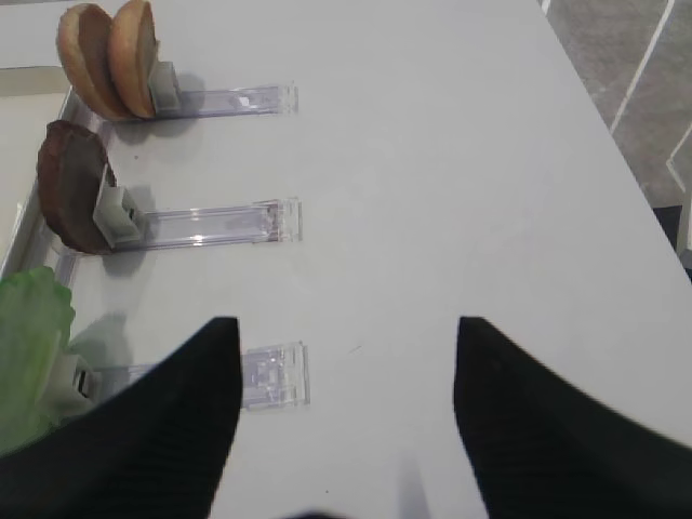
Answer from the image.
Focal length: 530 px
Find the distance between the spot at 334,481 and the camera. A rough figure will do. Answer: Along the camera's viewing axis, the spot at 334,481 is 30 centimeters out.
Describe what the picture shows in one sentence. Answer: Two dark gripper fingers reach over a white table where bun pieces, a brown patty and a green lettuce leaf stand at the left by clear plastic strips with white blocks on them.
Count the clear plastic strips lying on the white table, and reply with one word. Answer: Three
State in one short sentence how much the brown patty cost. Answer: I can't tell its price from the photo.
